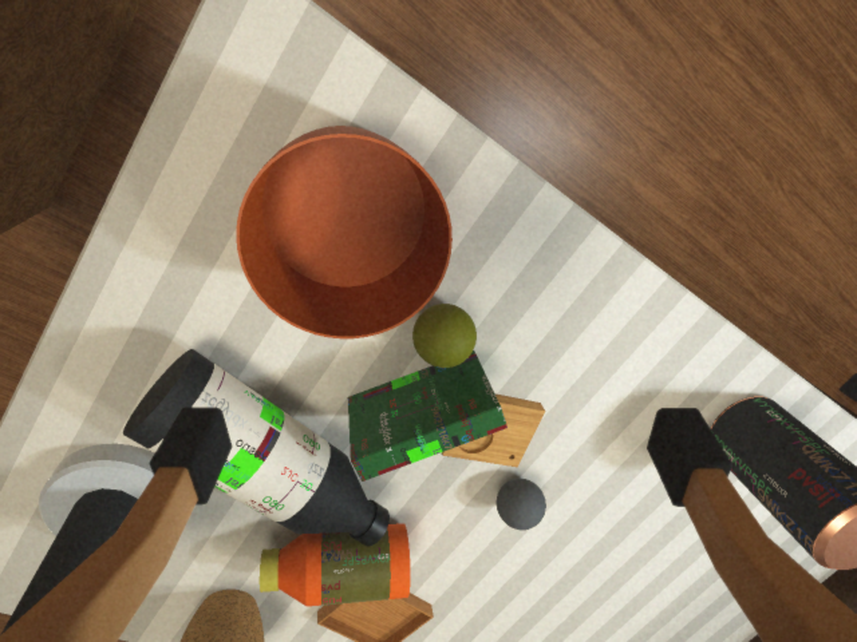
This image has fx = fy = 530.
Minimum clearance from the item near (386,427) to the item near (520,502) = 10.4cm
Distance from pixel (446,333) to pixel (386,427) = 7.2cm
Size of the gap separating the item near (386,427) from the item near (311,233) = 7.4cm
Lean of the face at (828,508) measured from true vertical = 0°
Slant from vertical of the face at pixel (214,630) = 6°
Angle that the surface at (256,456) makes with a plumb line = 59°
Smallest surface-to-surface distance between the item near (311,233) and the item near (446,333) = 2.8cm
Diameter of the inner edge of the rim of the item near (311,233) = 10.2cm
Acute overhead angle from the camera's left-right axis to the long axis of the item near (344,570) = 5°
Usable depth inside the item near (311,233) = 6.0cm
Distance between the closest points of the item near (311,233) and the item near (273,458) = 7.1cm
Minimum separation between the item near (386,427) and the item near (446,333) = 1.1cm
